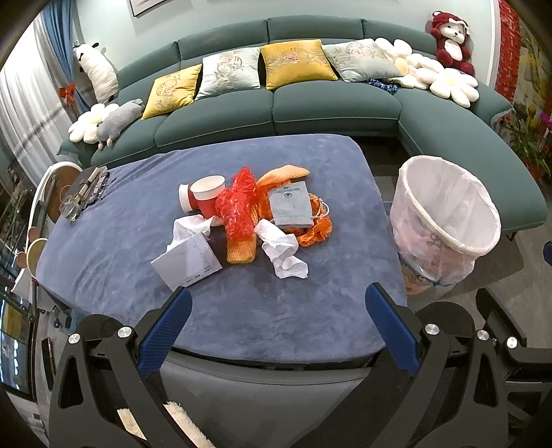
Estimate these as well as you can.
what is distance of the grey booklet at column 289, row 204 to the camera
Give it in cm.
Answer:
Approximately 38.9 cm.
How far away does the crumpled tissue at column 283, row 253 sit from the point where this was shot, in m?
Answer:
Estimated at 0.323 m.
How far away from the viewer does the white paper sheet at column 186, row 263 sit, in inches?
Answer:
The camera is 13.3 in from the white paper sheet at column 186, row 263.
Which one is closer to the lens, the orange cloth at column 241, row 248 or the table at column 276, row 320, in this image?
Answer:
Going with the table.
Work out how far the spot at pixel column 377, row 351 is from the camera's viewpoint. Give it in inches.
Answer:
Looks like 9.8 in.
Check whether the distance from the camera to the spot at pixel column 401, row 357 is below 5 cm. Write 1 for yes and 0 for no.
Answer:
0
